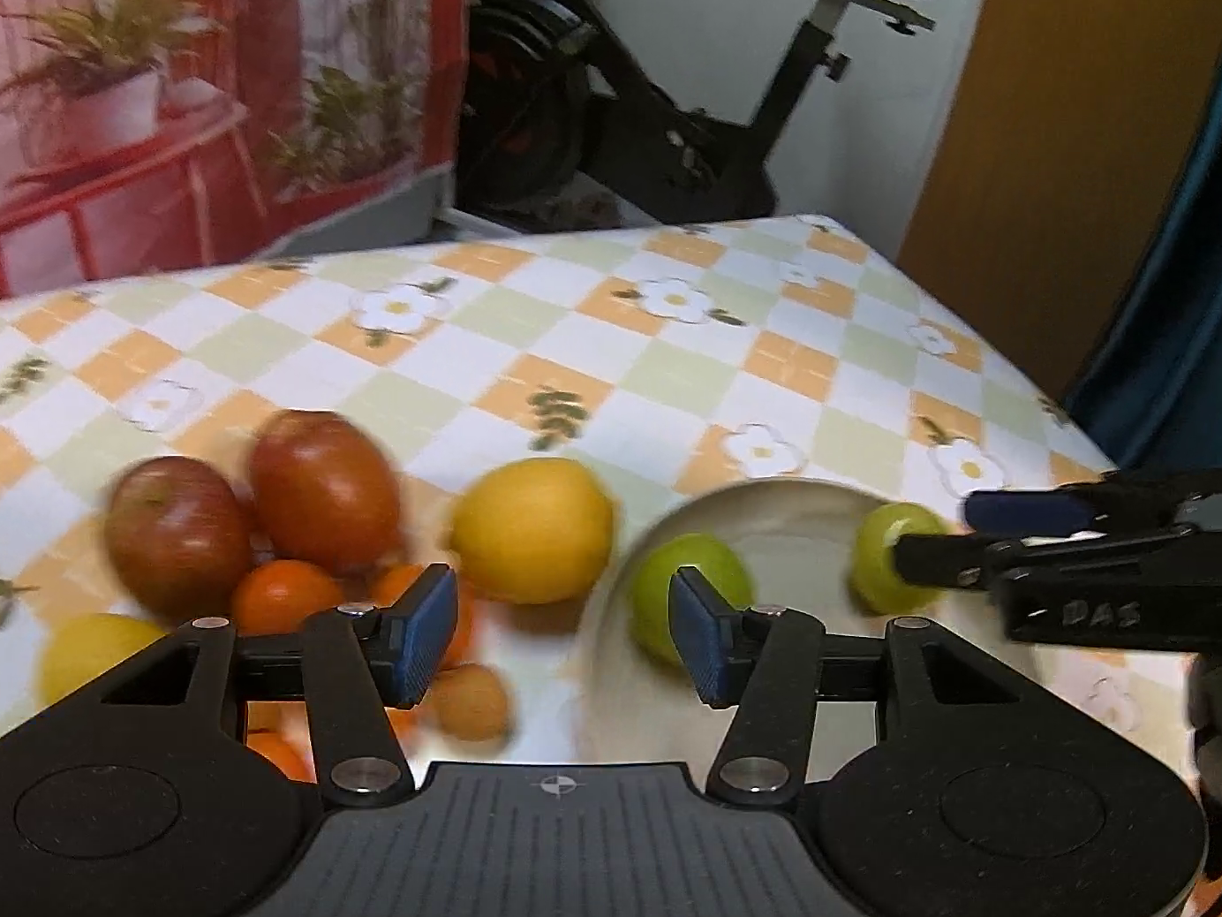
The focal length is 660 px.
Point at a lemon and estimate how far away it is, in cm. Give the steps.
Position in the image: (536, 526)
Opposite edges: (449, 530), (614, 530)
Size in the image = 614 - 449 = 165 px
True size ≈ 6.0 cm
Depth = focal length * true size / size in the image = 660 * 6.0 / 165 = 24.0 cm
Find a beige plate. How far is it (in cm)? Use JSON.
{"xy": [791, 530], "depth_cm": 28.2}
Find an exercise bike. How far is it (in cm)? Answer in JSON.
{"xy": [536, 124], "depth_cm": 126.7}
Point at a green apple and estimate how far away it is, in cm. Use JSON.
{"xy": [649, 618], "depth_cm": 22.2}
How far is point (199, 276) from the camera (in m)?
0.410
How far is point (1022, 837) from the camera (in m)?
0.041
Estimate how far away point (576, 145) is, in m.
1.274
